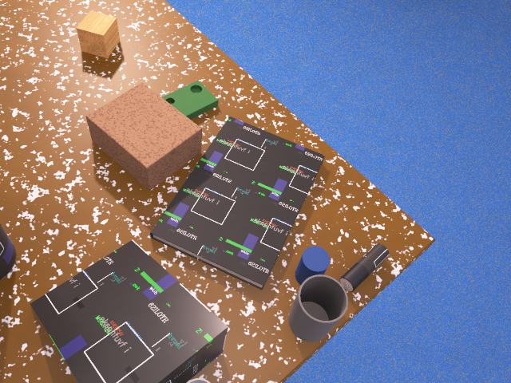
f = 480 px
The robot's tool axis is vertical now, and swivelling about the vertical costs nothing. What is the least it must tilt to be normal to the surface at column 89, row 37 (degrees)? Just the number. 90
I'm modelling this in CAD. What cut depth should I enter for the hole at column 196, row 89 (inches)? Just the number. 0.3
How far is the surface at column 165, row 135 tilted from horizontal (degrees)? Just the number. 0
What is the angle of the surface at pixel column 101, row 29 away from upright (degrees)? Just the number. 89
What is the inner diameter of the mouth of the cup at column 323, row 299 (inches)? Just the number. 1.9
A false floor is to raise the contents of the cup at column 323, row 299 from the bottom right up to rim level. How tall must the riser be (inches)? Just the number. 2.6
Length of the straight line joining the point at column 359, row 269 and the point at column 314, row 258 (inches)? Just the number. 2.5
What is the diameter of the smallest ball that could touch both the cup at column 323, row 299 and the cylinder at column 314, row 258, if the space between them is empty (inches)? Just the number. 0.6
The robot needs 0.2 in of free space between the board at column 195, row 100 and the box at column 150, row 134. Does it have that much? Yes
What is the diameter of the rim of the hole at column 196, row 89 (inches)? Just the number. 0.7
